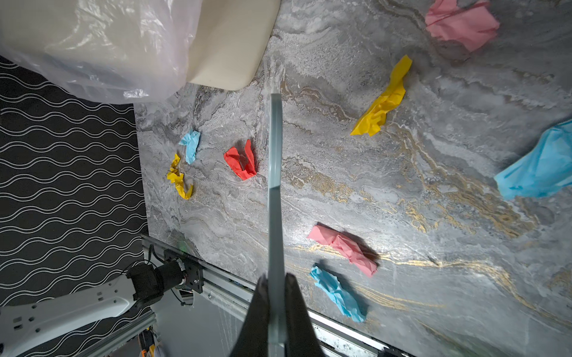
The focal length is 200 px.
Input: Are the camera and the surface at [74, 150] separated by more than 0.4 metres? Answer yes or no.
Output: Yes
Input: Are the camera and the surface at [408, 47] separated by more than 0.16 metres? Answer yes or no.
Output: Yes
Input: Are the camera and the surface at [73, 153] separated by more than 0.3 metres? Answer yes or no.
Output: Yes
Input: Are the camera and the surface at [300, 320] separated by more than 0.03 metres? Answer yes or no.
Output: Yes
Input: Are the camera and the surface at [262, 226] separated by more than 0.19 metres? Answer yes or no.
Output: Yes
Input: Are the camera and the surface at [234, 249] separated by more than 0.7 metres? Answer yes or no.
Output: No
